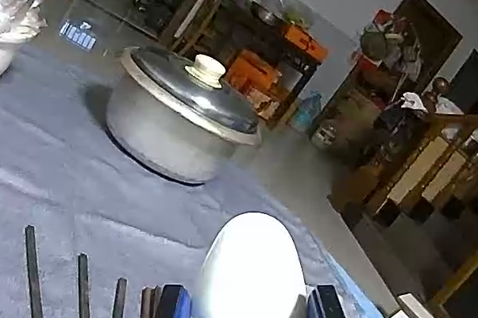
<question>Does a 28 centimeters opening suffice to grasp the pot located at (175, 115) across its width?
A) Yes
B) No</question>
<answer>A)</answer>
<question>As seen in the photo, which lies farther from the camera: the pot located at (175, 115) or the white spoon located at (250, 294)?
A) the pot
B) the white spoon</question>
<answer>A)</answer>
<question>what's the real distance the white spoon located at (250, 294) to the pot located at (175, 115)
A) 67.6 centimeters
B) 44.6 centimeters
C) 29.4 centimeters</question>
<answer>B)</answer>
